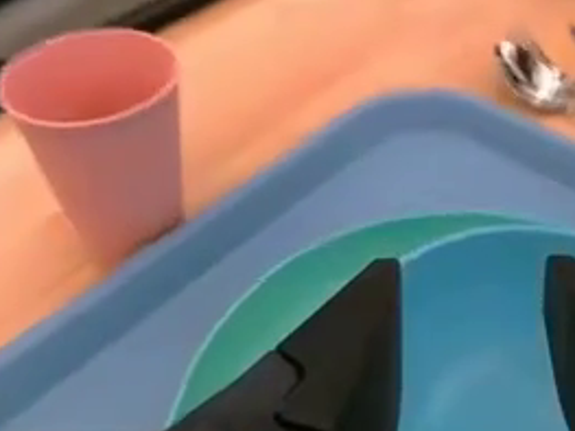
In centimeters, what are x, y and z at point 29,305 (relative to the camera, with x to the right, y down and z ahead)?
(-12.8, 4.4, 38.9)

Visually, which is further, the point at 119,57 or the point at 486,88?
the point at 486,88

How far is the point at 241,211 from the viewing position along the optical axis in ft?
1.341

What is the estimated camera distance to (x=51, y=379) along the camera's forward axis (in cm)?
35.0

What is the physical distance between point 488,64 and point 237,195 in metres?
0.247

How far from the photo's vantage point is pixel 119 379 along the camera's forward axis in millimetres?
351

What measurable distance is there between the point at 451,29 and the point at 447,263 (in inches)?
13.53

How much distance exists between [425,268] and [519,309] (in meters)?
0.049

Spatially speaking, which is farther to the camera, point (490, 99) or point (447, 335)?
point (490, 99)

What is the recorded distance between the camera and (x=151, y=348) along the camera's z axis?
362 mm

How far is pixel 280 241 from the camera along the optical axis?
1.337 feet

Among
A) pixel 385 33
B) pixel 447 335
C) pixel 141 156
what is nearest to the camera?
pixel 447 335

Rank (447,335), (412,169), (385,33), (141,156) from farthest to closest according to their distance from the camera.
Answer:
(385,33)
(412,169)
(141,156)
(447,335)

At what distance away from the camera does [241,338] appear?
0.334m

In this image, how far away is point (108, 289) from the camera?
366mm

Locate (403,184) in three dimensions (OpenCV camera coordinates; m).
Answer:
(0.073, -0.019, 0.436)

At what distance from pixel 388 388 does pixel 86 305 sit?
296 millimetres

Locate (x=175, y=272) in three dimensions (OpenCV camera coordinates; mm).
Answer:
(-56, 29, 386)

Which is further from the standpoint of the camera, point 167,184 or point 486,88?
point 486,88

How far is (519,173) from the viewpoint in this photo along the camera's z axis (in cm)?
43.4

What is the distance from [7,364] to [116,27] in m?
0.308

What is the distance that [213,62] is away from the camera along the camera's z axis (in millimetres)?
552

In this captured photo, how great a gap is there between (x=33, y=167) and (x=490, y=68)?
0.329 meters
